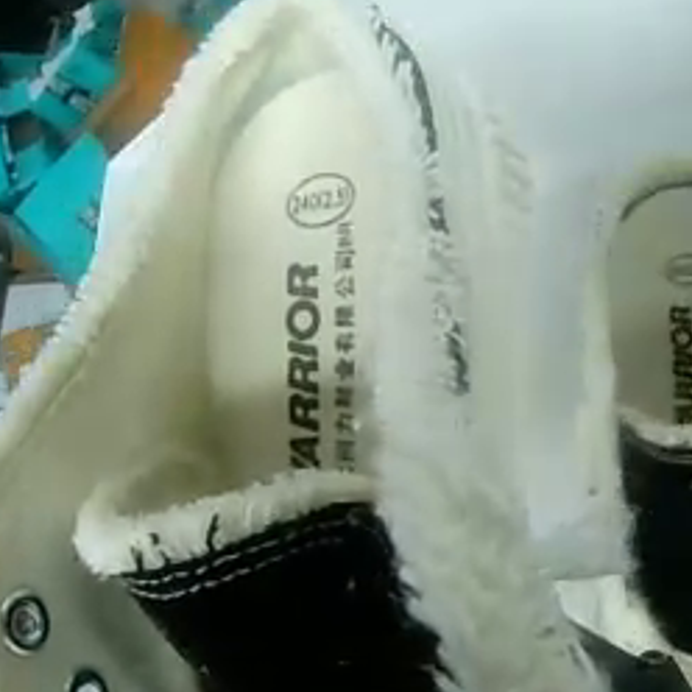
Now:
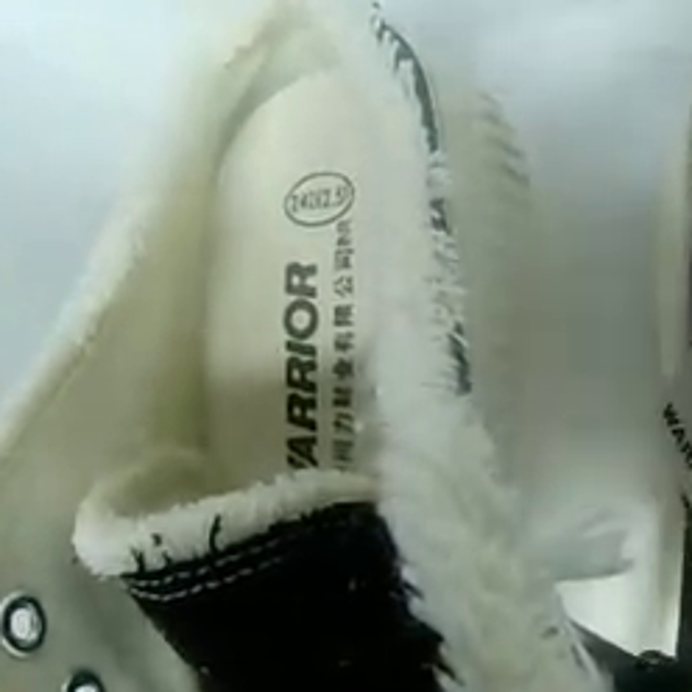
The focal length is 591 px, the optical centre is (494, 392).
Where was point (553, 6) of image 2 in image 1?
[538, 145]
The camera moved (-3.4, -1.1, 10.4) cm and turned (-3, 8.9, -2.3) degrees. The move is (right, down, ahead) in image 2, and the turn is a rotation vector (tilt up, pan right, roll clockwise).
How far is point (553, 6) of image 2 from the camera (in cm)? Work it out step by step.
Match in image 1: (538, 145)
Lens distortion: too large to triangulate
Depth ~ 16.0 cm
